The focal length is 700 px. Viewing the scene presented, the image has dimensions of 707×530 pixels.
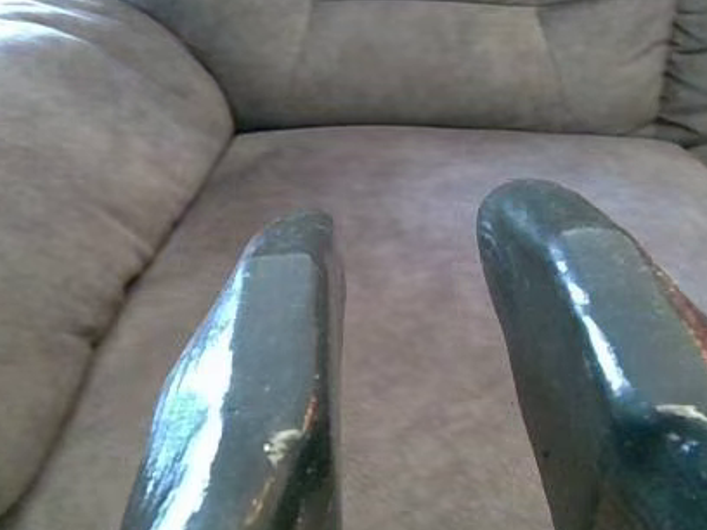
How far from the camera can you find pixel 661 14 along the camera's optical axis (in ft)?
2.296

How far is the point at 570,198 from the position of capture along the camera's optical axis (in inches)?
3.47

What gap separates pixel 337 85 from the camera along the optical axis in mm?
690

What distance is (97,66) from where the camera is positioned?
0.559 m

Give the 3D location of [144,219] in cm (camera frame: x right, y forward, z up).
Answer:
(-14.9, 49.2, 3.3)

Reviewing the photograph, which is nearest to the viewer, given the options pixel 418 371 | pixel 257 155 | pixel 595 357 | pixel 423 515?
pixel 595 357

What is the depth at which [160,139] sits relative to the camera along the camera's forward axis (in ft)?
1.827

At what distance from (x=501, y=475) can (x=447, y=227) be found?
20.4 centimetres

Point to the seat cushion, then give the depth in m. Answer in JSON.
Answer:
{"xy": [434, 246], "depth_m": 0.484}

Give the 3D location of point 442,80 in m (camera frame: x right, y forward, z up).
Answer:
(0.089, 0.687, 0.184)

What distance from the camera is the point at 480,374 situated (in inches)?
15.36

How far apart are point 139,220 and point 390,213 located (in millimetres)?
183

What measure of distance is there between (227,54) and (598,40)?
1.222 ft

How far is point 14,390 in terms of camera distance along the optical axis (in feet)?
1.103

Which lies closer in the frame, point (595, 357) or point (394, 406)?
point (595, 357)

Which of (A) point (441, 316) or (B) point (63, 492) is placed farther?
(A) point (441, 316)

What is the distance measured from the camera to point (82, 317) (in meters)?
0.396

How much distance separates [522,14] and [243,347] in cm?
69.6
